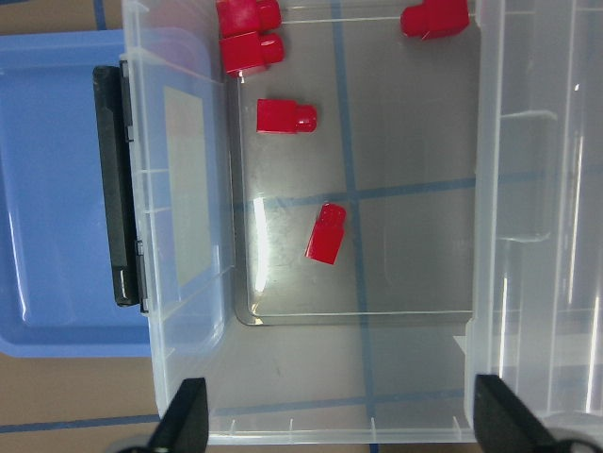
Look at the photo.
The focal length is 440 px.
point 213,41 or point 376,312 in front	Point 213,41.
farther from lens, point 6,412 or the blocks @ 327,233	Point 6,412.
spatial distance point 346,312 to the blocks @ 327,233	9.7 centimeters.
distance camera to point 131,410	51.0 centimeters.
point 346,312 distance to camera	47.7 centimeters.
distance from camera to point 105,333	48.5 centimeters.
distance from camera to point 426,326	47.1 centimeters.
